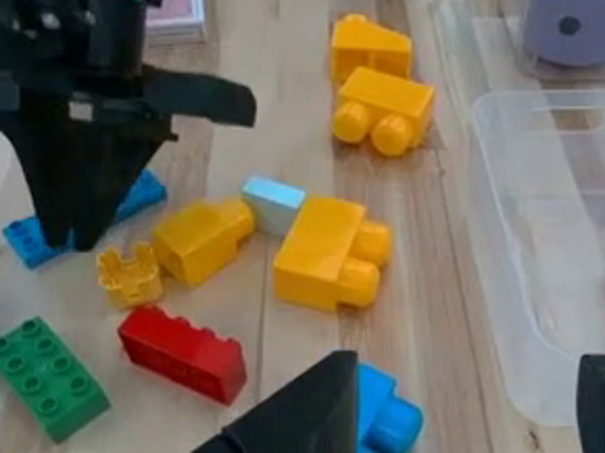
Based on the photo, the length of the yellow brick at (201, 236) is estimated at 2.4 in.
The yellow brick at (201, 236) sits 15.7 in from the camera.
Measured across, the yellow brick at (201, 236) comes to 1.6 in.
